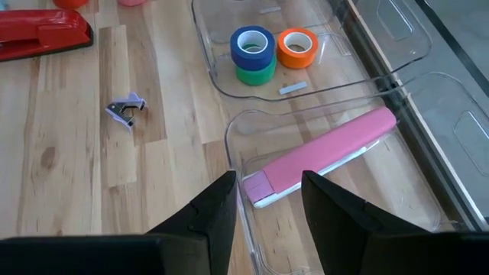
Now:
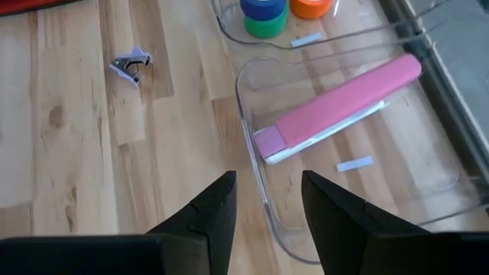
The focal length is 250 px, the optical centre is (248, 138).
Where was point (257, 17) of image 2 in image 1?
[246, 67]
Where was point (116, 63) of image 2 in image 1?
[112, 107]
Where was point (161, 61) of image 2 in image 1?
[155, 104]
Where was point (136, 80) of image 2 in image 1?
[130, 124]
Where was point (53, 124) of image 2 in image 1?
[45, 165]
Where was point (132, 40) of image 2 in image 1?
[129, 85]
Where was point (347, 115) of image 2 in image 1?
[331, 162]
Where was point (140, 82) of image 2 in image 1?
[134, 125]
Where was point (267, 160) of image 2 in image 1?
[255, 204]
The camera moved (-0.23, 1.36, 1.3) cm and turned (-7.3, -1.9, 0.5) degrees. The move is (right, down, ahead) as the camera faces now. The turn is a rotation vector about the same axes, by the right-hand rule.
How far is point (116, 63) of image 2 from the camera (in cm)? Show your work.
Same point in image 1: (112, 107)
Lens distortion: small
With the camera's turn undone = (112, 107) rotated by (7.3, 1.9, -0.5) degrees = (119, 76)
Shift in y = 76 - 63 = 13 px
Pixels from centre = 76 - 138 = -62 px
Depth = (focal length * move down - pixels from centre * move ahead) / shift = (250 * 1.36 - (-62) * 1.3) / 13 = (340 - (-80.6)) / 13 = 420.6 / 13 = 32.4 cm
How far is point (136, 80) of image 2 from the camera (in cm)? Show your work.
Same point in image 1: (130, 124)
Lens distortion: small
With the camera's turn undone = (130, 124) rotated by (7.3, 1.9, -0.5) degrees = (138, 93)
Shift in y = 93 - 80 = 13 px
Pixels from centre = 93 - 138 = -45 px
Depth = (focal length * move down - pixels from centre * move ahead) / shift = (250 * 1.36 - (-45) * 1.3) / 13 = (340 - (-58.5)) / 13 = 398.5 / 13 = 30.7 cm
